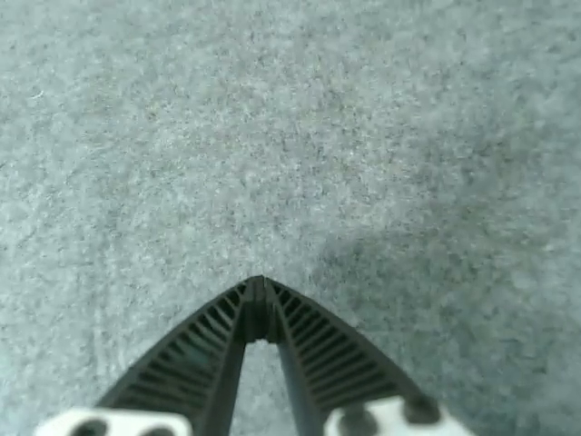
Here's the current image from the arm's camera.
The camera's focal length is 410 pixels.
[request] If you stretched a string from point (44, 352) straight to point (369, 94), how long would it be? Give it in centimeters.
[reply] roughly 20.2 centimeters
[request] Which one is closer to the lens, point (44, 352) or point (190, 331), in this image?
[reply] point (190, 331)
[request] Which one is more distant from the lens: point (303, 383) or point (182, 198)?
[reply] point (182, 198)
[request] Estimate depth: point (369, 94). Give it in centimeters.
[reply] roughly 20.6 centimeters
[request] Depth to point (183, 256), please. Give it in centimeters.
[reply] roughly 19.7 centimeters
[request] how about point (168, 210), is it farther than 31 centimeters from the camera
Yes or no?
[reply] no
